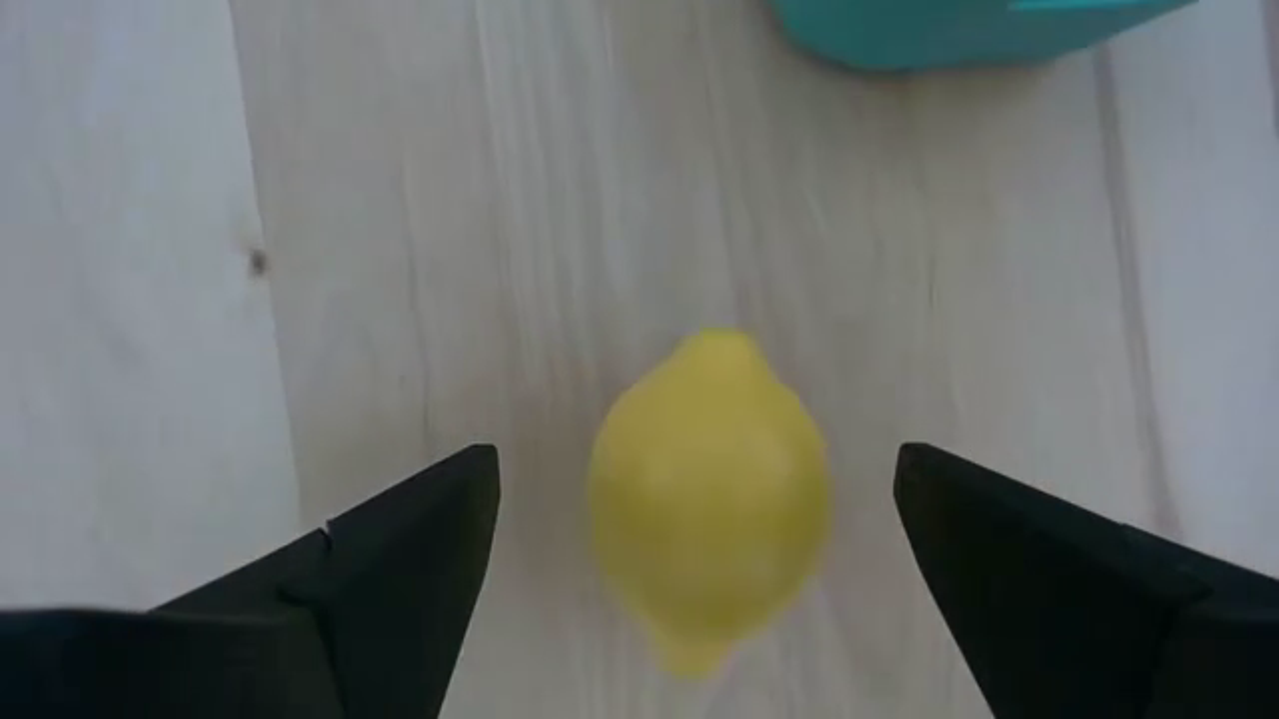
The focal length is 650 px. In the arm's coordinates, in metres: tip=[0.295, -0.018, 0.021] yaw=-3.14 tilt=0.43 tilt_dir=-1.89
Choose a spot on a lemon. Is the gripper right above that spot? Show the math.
Lemon: at (708, 496)
Going straight down, the gripper lands at: (704, 478)
Error right in the picture ≈ -0.002 m
Error up in the picture ≈ -0.002 m
Picture right, in the arm's axes = (cos(yaw), sin(yaw)) = (cos(-3.14), sin(-3.14)) = (-1.000, -0.002)
Picture up, in the arm's axes = (-sin(yaw), cos(yaw)) = (0.002, -1.000)
Move = error right * picture right + error up * picture up = -0.002 * (-1.000, -0.002) + (-0.002) * (0.002, -1.000) = (0.002, 0.002) m
Goal = tip + move = (0.295, -0.018) + (0.002, 0.002) = (0.297, -0.016) m
Distance to move = sqrt(0.002^2 + 0.002^2) = 0.003 m
Lined up (within 0.02 m)? 0.003 < 0.02, so yes
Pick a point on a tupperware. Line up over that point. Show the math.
Tupperware: at (960, 30)
Going straight down, the gripper lands at: (704, 478)
Error right in the picture ≈ 0.047 m
Error up in the picture ≈ 0.080 m
Picture right, in the arm's axes = (cos(yaw), sin(yaw)) = (cos(-3.14), sin(-3.14)) = (-1.000, -0.002)
Picture up, in the arm's axes = (-sin(yaw), cos(yaw)) = (0.002, -1.000)
Move = error right * picture right + error up * picture up = 0.047 * (-1.000, -0.002) + 0.080 * (0.002, -1.000) = (-0.047, -0.080) m
Goal = tip + move = (0.295, -0.018) + (-0.047, -0.080) = (0.248, -0.098) m
Distance to move = sqrt((-0.047)^2 + (-0.080)^2) = 0.093 m
Lined up to begin with (within 0.02 m)? 0.093 >= 0.02, so no
